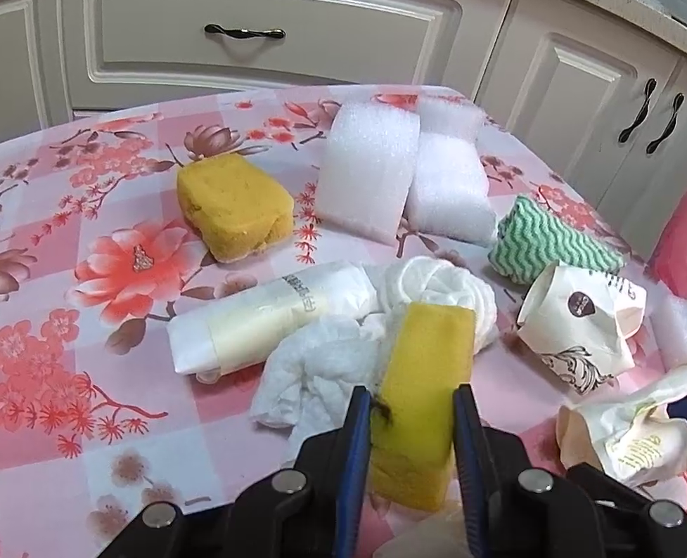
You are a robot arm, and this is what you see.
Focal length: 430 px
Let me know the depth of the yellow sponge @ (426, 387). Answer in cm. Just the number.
12.6
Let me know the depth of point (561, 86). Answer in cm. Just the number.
56.0
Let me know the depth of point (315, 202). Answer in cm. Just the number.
25.4
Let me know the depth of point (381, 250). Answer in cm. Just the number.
25.9
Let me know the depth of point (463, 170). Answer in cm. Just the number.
27.5
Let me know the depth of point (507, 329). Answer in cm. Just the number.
22.8
